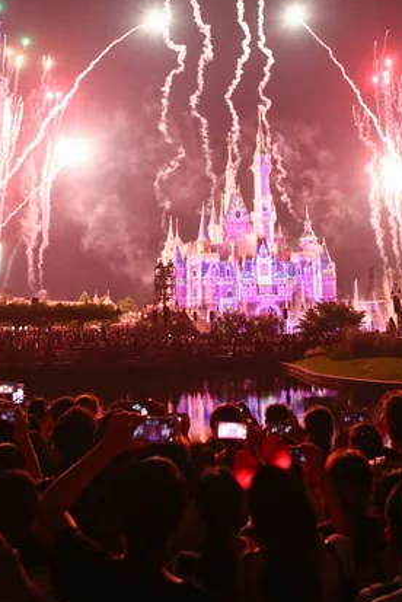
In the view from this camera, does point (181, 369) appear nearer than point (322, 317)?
Yes

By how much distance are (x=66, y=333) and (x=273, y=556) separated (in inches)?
2222

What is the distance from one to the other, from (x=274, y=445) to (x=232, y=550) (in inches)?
58.6

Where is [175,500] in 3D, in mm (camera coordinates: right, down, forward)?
(-118, 924, 3220)

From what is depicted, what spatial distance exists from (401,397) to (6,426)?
3.96 m

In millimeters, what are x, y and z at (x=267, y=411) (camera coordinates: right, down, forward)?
(901, 1502, 9354)

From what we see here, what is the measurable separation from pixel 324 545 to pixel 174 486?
1109 millimetres

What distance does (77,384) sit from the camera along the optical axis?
43455 mm

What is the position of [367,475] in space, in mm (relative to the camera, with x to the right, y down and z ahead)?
(1155, 1207, 4799)

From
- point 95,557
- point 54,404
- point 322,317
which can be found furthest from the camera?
point 322,317

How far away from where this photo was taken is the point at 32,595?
2733 millimetres

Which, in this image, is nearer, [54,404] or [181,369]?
[54,404]

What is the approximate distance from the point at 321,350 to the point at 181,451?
4777 centimetres

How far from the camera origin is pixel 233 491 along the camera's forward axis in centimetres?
391

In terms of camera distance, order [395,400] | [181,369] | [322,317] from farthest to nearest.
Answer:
[322,317]
[181,369]
[395,400]

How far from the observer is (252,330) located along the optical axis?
61.5 meters

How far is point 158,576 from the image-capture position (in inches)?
124

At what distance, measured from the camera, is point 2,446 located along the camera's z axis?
5620mm

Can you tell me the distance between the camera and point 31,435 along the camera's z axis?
23.5ft

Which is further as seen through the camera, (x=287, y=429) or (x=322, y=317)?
(x=322, y=317)

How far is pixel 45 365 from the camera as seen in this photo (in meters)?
46.8

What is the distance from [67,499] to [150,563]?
0.86 m

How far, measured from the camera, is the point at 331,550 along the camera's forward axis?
391cm
